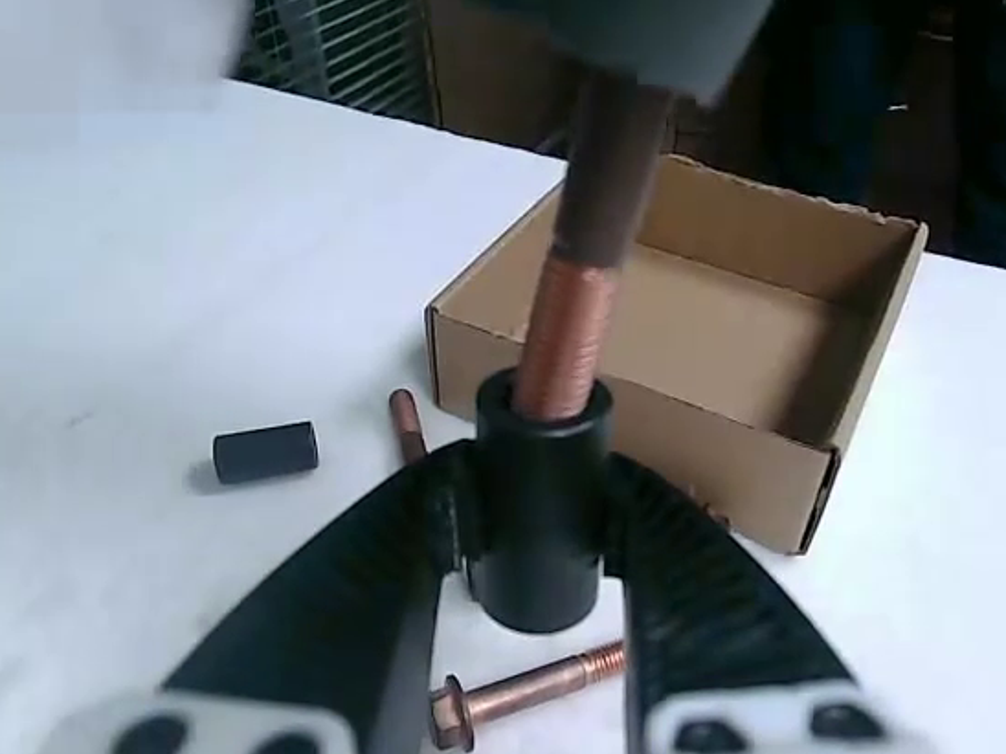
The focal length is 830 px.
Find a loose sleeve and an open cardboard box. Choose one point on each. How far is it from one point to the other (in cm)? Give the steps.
Loose sleeve: pixel (265, 452), depth ≈ 29.5 cm
Open cardboard box: pixel (696, 441), depth ≈ 27.1 cm
Gap in the image plane ≈ 15.0 cm
Depth gap = 29.5 − 27.1 = 2.4 cm
Total distance = √(gap in the image plane² + depth gap²) = √(15.0² + 2.4²) = 15.2 cm
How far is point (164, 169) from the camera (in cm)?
47.6
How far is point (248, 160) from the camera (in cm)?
48.7
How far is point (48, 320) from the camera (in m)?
0.369
